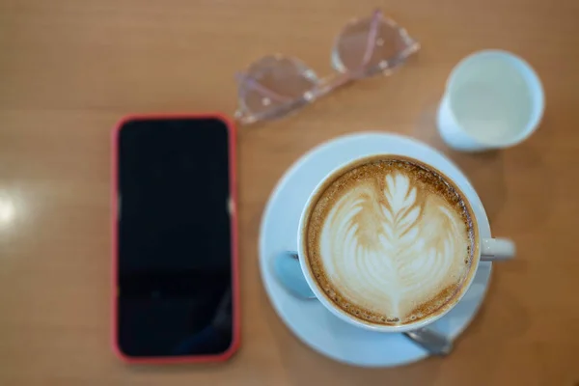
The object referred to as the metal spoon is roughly 0.122m long.
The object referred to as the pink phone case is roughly 0.159m long.
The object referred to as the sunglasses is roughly 0.128m long.
